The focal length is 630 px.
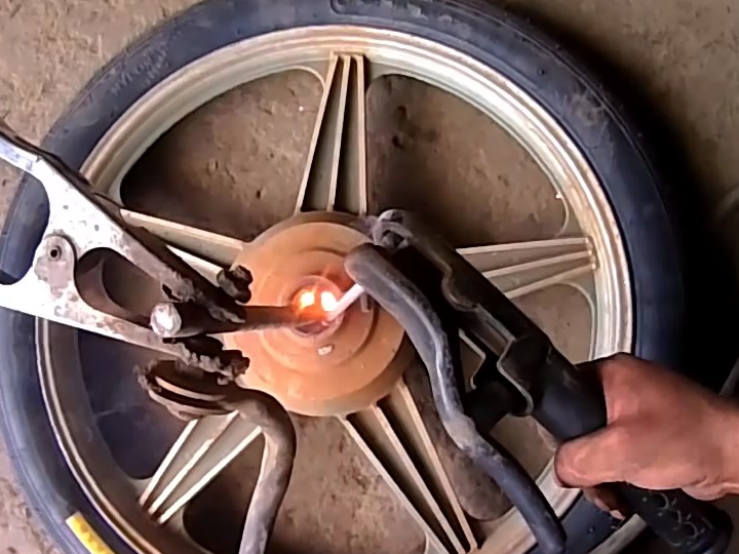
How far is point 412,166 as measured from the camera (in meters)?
0.54

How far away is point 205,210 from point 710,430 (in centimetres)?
43.7

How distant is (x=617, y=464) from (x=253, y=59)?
1.378 feet

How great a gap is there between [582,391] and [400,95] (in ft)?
1.08

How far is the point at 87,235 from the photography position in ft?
0.82

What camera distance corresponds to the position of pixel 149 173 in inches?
22.11

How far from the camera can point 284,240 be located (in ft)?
1.53

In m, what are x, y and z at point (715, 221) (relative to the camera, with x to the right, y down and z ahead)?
(0.312, -0.058, 0.512)

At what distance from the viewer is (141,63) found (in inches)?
19.51

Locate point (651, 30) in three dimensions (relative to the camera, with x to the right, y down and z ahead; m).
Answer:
(0.277, -0.253, 0.552)

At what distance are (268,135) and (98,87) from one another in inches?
6.24

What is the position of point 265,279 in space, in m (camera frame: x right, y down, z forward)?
(-0.075, 0.001, 0.454)

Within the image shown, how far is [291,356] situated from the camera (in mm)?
446

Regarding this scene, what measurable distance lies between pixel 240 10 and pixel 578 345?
40.0 centimetres

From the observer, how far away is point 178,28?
0.49 m

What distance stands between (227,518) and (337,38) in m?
0.42

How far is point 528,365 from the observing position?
32.4 centimetres

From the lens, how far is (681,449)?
0.29 meters
